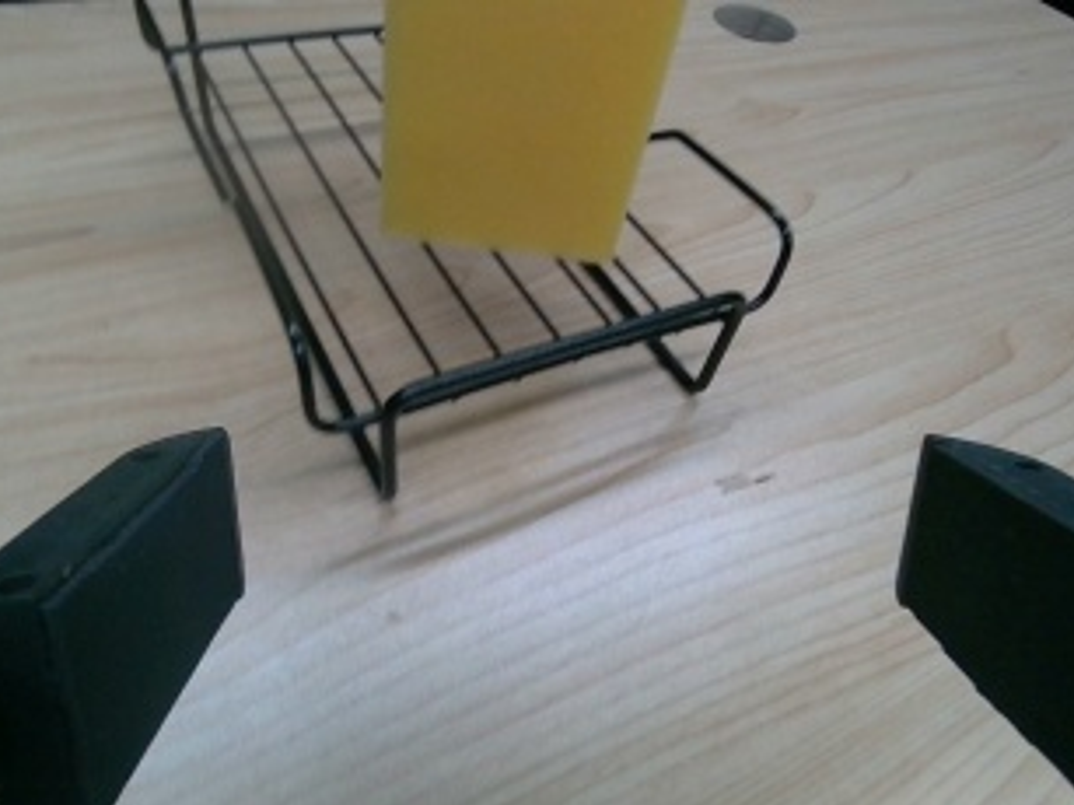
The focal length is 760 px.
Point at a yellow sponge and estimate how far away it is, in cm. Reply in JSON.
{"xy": [523, 78], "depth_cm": 18.4}
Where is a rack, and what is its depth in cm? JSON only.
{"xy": [425, 323], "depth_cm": 25.2}
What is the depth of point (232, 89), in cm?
32.7
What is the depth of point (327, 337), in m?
0.243
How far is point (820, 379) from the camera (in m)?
0.259
